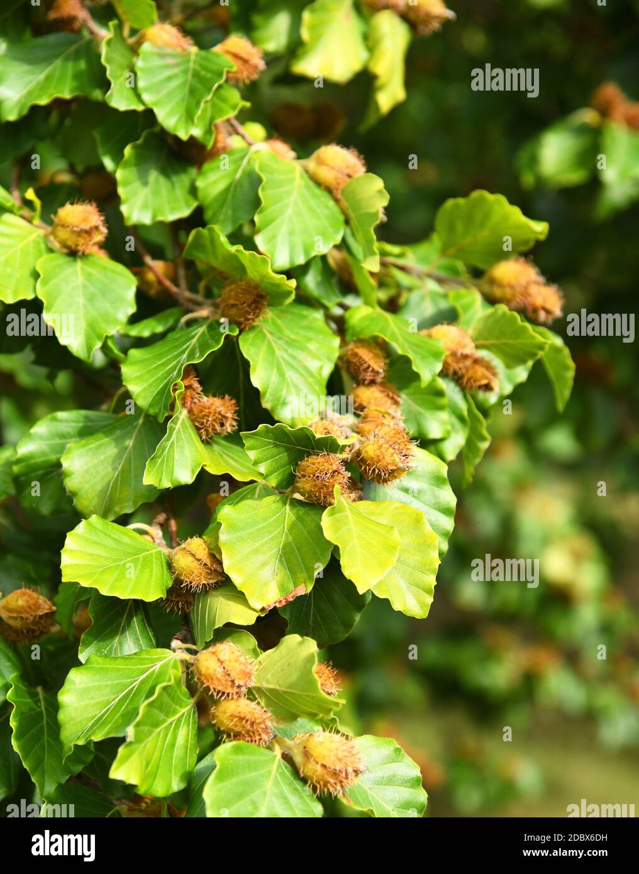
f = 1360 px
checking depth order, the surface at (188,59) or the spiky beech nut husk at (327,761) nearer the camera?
The closer one is the spiky beech nut husk at (327,761).
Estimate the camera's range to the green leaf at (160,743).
Looks like 44.9 cm.
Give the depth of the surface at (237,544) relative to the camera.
Roughly 47.0 cm.
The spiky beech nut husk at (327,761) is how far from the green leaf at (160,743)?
About 5.6 cm apart.
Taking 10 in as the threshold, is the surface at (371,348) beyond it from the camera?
yes
